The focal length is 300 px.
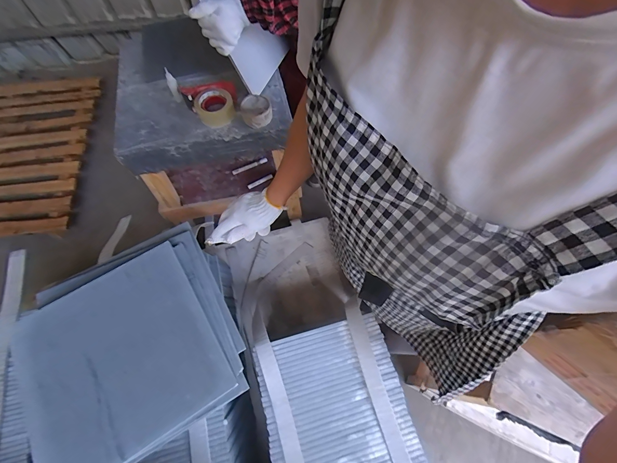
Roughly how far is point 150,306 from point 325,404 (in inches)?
16.75

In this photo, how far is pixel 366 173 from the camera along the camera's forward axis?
0.214m

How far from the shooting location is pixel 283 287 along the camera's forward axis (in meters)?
1.067

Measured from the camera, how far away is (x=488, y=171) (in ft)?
0.547

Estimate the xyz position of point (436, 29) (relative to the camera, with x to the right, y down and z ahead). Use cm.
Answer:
(7.1, -11.2, 16.4)

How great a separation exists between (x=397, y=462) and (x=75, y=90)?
2.276 metres

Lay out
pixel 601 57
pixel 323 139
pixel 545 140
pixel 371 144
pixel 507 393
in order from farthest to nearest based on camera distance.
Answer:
pixel 507 393 → pixel 323 139 → pixel 371 144 → pixel 545 140 → pixel 601 57

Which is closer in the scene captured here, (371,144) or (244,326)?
(371,144)

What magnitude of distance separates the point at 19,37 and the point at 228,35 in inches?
82.40

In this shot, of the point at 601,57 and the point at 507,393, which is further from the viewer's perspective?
the point at 507,393

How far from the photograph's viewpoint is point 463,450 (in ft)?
3.425

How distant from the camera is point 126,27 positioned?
177.2 centimetres

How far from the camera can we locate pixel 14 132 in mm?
1639

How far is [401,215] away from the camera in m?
0.213

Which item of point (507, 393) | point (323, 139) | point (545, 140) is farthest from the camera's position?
point (507, 393)

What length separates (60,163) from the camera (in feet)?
4.921

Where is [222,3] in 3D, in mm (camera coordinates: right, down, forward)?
(-201, -534, 694)

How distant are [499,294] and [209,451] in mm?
683

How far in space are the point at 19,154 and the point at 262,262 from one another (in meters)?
1.484

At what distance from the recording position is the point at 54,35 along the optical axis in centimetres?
172.8

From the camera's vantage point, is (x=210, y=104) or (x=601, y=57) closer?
(x=601, y=57)

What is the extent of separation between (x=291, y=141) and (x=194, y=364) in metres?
0.419

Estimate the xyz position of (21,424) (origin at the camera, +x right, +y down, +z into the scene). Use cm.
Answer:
(-63.2, 42.6, 65.2)
